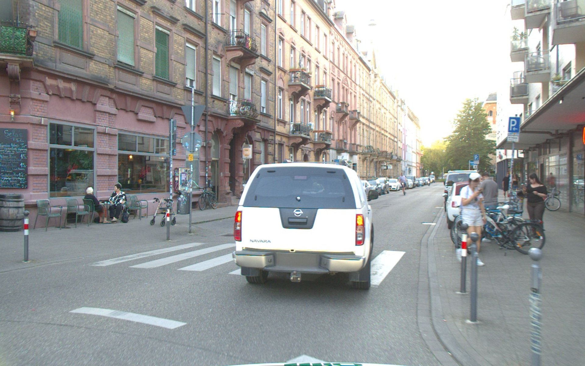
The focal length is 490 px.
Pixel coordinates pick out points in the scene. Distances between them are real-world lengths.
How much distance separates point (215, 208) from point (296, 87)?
49.0ft

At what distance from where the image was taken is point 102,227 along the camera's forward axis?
15.1m

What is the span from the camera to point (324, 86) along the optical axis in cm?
4162

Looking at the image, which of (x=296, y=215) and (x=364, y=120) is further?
(x=364, y=120)

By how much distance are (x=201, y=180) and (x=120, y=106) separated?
6570 millimetres

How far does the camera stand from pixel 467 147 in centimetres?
7078

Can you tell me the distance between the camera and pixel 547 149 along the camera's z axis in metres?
27.4

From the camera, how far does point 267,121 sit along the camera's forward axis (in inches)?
1256

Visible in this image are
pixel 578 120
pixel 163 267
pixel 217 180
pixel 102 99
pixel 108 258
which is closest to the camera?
pixel 163 267

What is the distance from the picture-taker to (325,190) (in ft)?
25.1

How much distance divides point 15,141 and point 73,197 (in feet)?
8.26

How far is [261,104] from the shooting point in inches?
1210

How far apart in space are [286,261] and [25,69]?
11595 millimetres

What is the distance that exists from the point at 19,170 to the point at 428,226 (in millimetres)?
12630

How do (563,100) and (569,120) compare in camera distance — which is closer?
(563,100)

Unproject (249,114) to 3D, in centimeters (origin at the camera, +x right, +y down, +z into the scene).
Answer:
(-262, -341, 2694)

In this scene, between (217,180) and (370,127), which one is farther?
(370,127)

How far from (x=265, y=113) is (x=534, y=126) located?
1583 centimetres

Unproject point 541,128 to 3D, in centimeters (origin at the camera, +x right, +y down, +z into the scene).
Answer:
(1103, -223, 2220)

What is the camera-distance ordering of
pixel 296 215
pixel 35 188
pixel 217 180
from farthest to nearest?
pixel 217 180
pixel 35 188
pixel 296 215

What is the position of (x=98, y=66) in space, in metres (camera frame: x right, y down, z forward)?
(-6.76, -3.66, 16.71)

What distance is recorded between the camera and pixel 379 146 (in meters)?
76.5

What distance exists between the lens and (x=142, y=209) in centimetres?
1874
